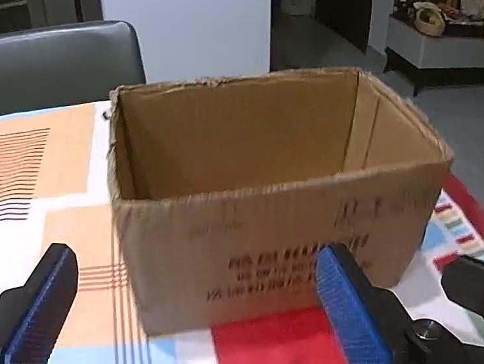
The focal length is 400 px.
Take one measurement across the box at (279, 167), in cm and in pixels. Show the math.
Actual size ≈ 20.2 cm
Opposite edges: (270, 73), (294, 309)
Apparent size = √((294 − 270)² + (309 − 73)²) = 237 px
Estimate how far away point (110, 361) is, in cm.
28.6
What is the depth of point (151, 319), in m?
0.286
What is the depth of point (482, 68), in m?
2.187
